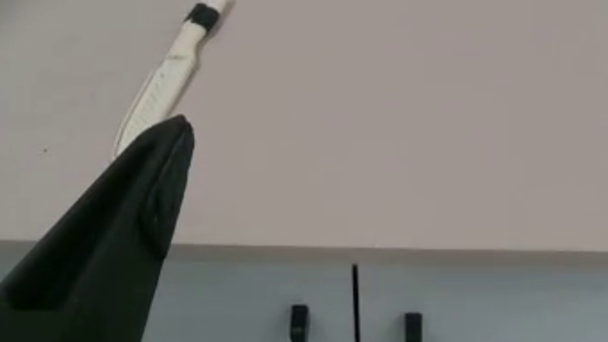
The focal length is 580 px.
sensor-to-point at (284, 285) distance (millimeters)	372
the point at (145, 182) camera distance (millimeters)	100
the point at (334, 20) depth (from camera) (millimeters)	467
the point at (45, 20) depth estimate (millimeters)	499
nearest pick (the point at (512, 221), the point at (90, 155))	point at (512, 221)
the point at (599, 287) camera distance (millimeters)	327
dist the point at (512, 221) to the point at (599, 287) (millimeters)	70
